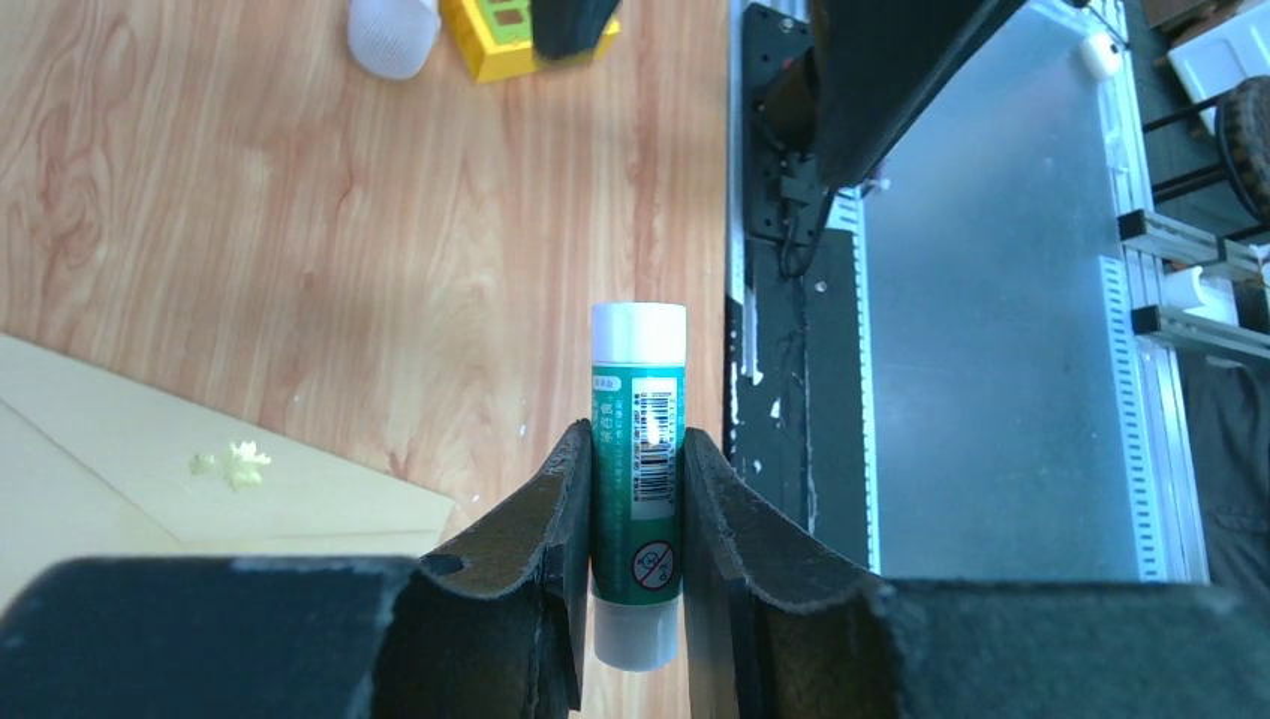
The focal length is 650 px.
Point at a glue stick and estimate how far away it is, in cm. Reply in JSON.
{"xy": [637, 328], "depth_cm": 12.5}
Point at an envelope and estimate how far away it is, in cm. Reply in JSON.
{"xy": [104, 438], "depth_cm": 29.2}
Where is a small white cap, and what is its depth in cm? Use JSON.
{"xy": [637, 629], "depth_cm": 12.7}
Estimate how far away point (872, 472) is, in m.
0.490
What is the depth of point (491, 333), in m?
0.383
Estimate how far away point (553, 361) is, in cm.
39.7
